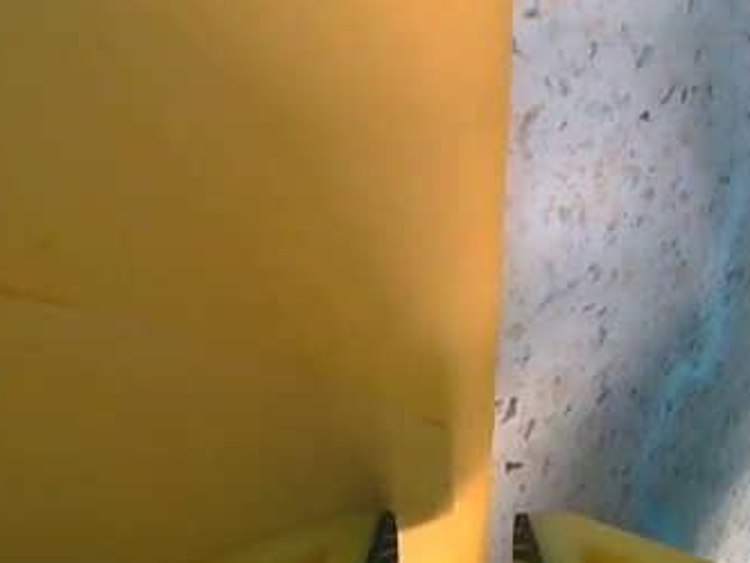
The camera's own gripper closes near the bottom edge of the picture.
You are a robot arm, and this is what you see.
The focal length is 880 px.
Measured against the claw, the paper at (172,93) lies left.
